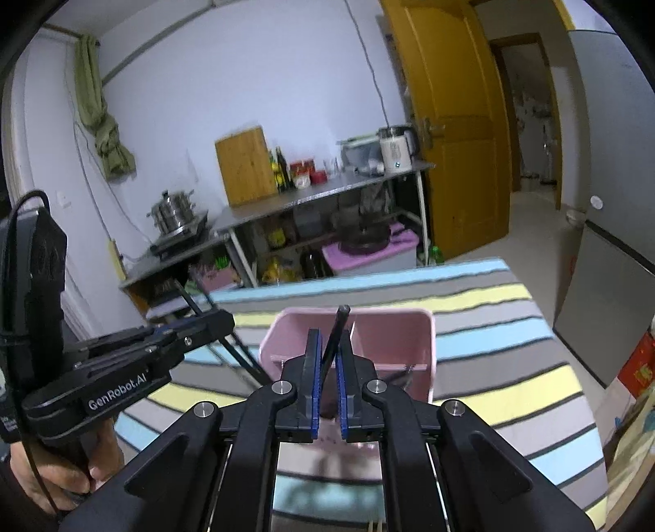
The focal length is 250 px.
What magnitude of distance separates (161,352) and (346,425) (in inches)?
3.56

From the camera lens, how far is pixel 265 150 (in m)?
1.322

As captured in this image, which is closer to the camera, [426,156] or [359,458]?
[359,458]

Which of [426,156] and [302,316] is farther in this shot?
[426,156]

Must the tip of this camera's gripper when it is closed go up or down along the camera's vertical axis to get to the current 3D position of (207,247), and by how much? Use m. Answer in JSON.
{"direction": "up", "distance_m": 0.167}

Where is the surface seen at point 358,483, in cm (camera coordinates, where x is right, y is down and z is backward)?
(3.5, 21.7, -19.4)

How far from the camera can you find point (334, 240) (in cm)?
156.9

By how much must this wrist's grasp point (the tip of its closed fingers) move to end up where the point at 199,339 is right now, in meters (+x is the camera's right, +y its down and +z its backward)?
(-0.078, 0.003, -0.006)

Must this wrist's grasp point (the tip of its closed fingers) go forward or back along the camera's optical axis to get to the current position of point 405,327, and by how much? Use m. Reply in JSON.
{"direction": "forward", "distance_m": 0.084}

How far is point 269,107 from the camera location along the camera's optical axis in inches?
49.69

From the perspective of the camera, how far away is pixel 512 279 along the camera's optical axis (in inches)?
15.18

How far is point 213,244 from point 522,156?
141.72 inches

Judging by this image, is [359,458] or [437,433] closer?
[437,433]

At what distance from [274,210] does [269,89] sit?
843 millimetres

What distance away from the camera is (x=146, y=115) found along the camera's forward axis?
106.1cm

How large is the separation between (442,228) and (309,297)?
130.5 centimetres

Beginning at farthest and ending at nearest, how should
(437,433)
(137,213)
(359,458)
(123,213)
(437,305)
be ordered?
(137,213) > (123,213) > (437,305) > (359,458) > (437,433)

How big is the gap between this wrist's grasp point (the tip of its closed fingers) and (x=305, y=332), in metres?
0.128

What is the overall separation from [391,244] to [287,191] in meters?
0.681

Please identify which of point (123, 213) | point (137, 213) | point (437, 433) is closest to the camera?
point (437, 433)

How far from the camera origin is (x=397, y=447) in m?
0.052

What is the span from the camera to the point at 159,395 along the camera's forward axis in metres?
0.349

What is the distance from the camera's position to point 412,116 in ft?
4.649

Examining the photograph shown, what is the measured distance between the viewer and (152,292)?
1271mm

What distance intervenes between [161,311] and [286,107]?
4.681 feet

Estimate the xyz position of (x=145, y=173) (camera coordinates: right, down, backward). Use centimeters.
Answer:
(-117.5, -65.9, -123.6)

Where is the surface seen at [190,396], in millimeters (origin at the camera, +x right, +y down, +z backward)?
(-225, 203, -340)
